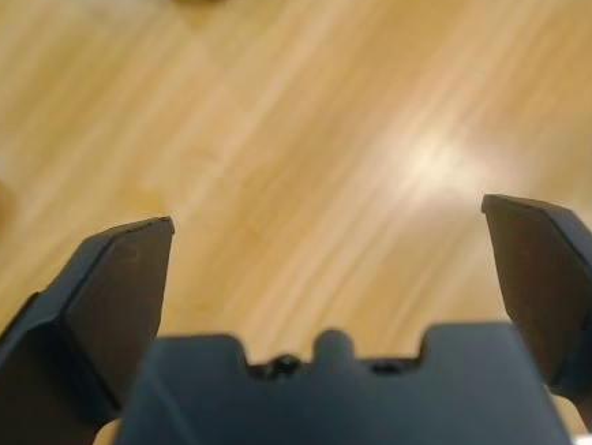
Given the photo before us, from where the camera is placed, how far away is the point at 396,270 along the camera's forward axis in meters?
0.279

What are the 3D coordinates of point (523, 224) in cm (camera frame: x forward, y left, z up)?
(9.7, -5.6, 0.0)

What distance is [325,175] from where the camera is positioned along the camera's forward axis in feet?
0.955

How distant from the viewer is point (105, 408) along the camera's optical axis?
0.085m

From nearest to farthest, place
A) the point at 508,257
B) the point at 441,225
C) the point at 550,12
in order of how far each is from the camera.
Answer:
the point at 508,257 → the point at 441,225 → the point at 550,12

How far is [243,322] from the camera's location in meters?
0.278

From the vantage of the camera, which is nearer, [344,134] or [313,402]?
[313,402]

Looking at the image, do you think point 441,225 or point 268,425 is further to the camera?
point 441,225

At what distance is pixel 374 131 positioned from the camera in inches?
11.58

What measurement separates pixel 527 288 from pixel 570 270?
1.7cm

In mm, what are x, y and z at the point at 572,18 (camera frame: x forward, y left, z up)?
(301, -208, 154)

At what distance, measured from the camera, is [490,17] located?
0.303 m

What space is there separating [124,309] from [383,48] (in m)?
0.276

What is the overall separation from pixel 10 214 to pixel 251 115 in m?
0.183

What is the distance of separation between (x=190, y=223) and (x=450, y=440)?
0.265 metres

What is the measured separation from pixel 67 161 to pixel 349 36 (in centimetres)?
22.3

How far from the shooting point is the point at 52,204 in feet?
0.972

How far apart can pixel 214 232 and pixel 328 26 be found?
17.3 centimetres

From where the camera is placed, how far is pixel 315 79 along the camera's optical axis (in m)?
0.302

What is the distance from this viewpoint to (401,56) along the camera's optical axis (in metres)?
0.301

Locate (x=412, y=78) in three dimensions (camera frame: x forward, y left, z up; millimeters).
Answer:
(299, -86, 105)

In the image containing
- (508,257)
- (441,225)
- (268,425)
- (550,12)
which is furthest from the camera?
(550,12)

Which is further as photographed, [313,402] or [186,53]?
[186,53]
